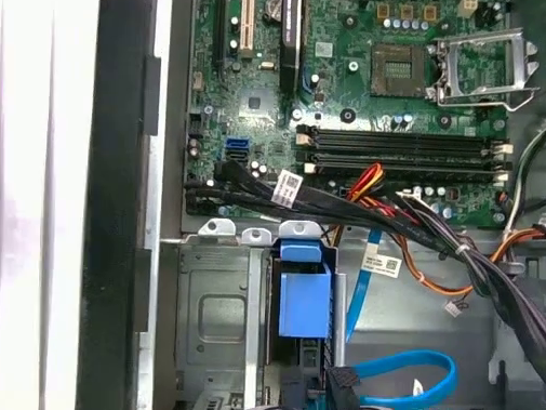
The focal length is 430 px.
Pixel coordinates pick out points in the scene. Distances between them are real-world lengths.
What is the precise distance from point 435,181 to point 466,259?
0.08m

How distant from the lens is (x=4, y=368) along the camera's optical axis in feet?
1.08

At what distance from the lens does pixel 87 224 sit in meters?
0.16

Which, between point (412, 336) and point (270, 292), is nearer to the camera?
point (270, 292)

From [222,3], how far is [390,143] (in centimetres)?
16.5

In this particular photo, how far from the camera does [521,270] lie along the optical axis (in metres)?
0.28

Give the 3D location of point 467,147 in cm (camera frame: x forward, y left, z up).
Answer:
(31.8, -14.6, 4.3)

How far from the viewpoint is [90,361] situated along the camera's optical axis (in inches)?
6.18

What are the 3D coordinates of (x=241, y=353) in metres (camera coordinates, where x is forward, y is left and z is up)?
(0.324, 0.024, -0.113)

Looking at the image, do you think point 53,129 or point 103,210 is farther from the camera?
point 53,129

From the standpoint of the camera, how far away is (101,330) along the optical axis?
0.16 meters

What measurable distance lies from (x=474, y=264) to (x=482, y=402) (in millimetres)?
147

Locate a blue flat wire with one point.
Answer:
(447, 383)

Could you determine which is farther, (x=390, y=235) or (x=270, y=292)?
(x=390, y=235)

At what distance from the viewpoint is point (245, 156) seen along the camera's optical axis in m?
0.32

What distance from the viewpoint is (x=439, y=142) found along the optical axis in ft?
1.05

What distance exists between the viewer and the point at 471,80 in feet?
1.09

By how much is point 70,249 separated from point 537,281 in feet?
1.11
